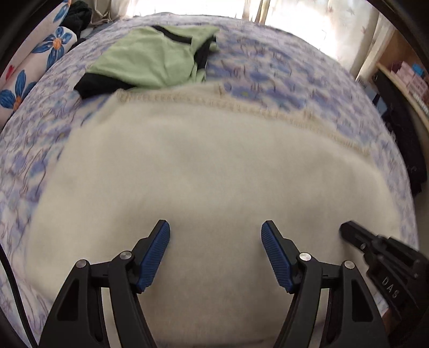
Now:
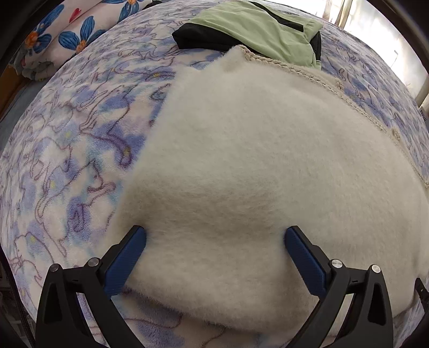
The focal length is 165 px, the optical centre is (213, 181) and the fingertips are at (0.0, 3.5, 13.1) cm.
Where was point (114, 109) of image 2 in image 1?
[37, 173]
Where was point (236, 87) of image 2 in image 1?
[103, 136]
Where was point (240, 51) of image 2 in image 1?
[116, 96]
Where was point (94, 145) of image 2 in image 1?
[29, 205]
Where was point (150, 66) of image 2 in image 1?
[59, 126]
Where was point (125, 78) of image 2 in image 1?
[44, 141]
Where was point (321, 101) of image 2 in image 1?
[180, 119]
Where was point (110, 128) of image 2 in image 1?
[36, 190]
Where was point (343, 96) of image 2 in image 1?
[217, 101]
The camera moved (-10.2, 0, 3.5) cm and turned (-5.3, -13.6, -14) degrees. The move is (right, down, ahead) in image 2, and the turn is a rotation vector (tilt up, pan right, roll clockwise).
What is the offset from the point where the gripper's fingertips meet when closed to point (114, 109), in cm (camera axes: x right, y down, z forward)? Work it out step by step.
Same point in image 1: (37, 173)
Lens distortion: too large to triangulate
Depth ~ 16.8 cm
Right of the camera ~ -12.7 cm
Down from the camera ~ -9.3 cm
Offset = (right, down, depth) - fingertips = (-12.7, -9.3, 16.8) - (0.0, 3.5, 13.1) = (-12.7, -12.8, 3.7) cm
Between the fingers? no
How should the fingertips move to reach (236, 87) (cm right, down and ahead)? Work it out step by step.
Same point in image 1: (103, 136)
Lens distortion: too large to triangulate
Depth ~ 14.4 cm
Right of the camera ~ 2.3 cm
Down from the camera ~ -9.4 cm
Offset = (right, down, depth) - fingertips = (2.3, -9.4, 14.4) - (0.0, 3.5, 13.1) = (2.3, -12.9, 1.3) cm
Between the fingers? no
